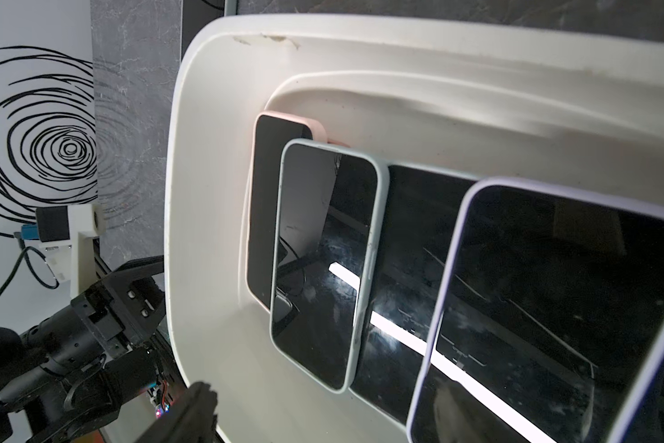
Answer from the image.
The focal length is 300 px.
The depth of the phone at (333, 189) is 176 mm.
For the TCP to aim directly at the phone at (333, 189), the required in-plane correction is 3 mm to the right and 26 mm up.
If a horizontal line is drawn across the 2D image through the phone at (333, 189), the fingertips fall below it.
